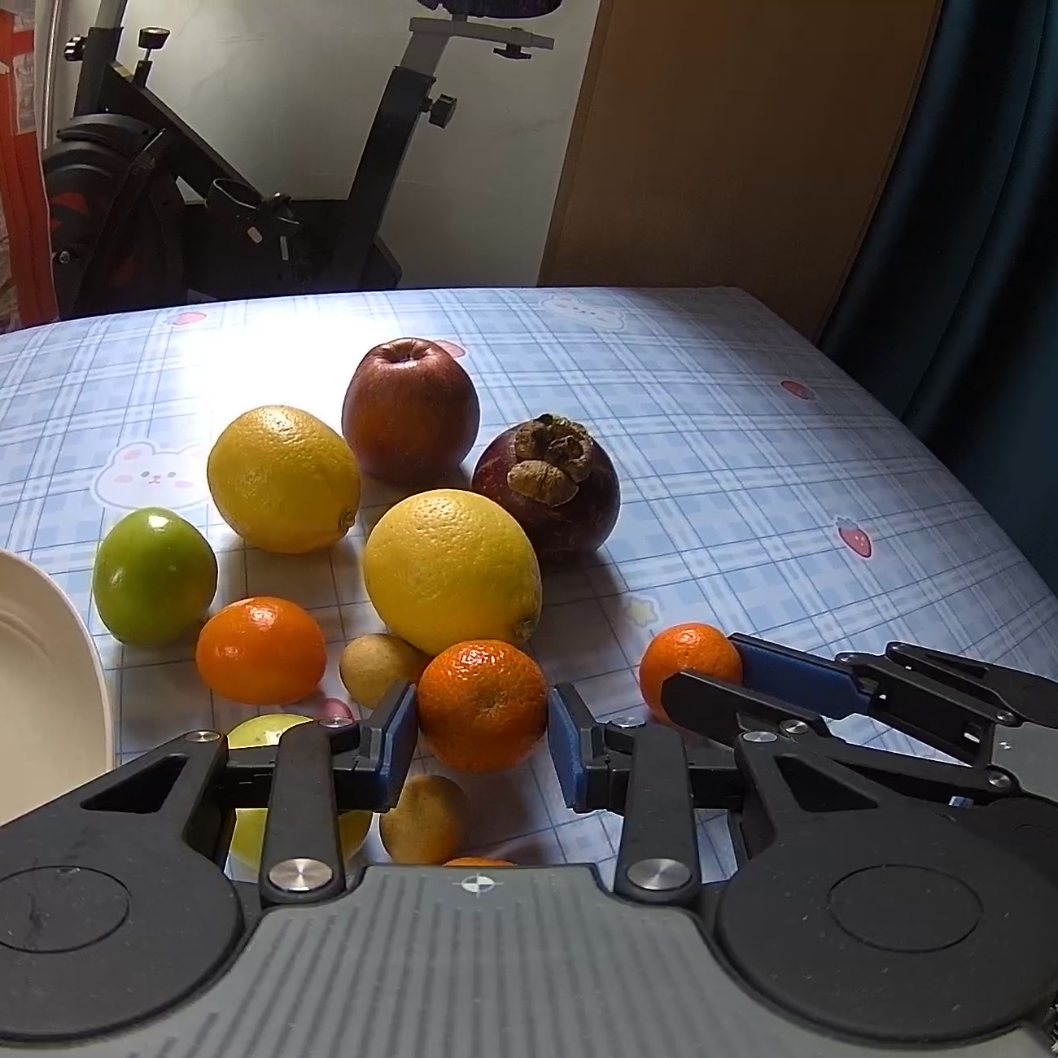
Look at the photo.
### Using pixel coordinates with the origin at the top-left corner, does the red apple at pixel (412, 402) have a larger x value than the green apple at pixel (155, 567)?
Yes

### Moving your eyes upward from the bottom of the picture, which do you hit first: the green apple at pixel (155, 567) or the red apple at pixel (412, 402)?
The green apple

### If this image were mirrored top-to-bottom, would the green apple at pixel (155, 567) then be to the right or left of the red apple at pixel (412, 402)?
Left

